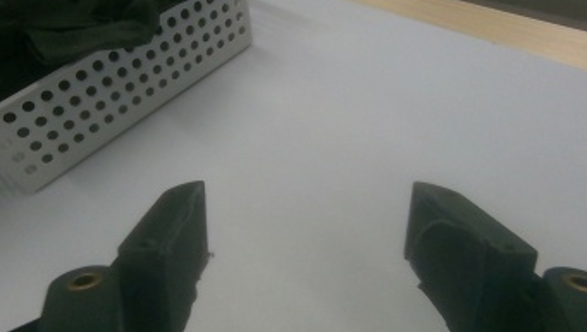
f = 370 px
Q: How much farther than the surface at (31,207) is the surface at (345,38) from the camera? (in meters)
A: 0.117 m.
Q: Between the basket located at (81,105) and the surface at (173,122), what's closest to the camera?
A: The basket located at (81,105).
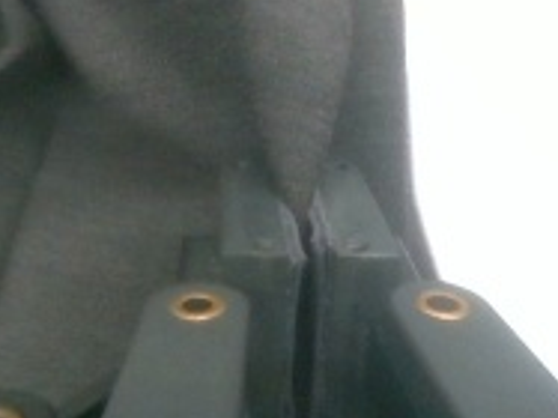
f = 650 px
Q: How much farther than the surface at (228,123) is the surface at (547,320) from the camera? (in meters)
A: 0.091 m.
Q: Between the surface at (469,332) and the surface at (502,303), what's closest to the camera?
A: The surface at (469,332).
